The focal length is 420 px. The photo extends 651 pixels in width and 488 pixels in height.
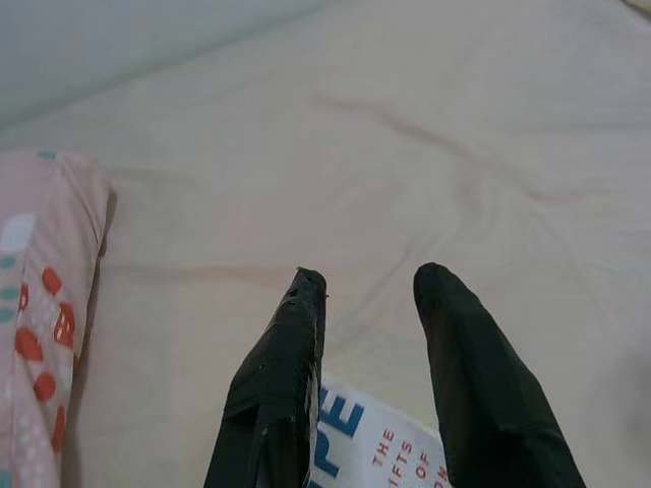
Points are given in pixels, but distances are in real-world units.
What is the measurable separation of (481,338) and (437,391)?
18mm

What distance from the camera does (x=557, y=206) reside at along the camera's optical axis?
41.4 centimetres

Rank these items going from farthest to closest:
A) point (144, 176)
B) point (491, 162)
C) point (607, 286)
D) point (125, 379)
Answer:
point (144, 176), point (491, 162), point (125, 379), point (607, 286)

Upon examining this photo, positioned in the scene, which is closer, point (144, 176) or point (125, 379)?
point (125, 379)

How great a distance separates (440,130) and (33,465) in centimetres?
51.3

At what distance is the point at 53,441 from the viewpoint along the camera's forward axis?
0.332 metres

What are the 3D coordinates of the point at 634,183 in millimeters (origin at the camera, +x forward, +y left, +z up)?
(410, -304, 64)

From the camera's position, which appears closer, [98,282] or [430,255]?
[430,255]

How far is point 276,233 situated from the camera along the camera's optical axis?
0.467 metres

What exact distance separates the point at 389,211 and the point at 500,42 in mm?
338

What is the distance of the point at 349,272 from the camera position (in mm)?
420

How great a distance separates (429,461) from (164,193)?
1.445 feet

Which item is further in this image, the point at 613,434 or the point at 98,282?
the point at 98,282

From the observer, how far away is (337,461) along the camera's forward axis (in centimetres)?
30.7

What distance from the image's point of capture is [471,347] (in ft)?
0.240

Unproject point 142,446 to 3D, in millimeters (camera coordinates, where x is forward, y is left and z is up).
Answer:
(365, 168, -178)

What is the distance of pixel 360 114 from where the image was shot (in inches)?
21.78

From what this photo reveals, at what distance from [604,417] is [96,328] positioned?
47.7 cm

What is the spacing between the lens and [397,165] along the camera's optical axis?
49.0 centimetres

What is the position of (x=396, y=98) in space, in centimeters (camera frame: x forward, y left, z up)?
(56.0, -8.9, 20.4)

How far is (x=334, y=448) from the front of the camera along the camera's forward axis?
310 mm

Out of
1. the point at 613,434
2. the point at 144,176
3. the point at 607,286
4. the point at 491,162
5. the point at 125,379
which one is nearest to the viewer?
the point at 613,434

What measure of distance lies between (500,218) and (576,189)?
0.275 ft
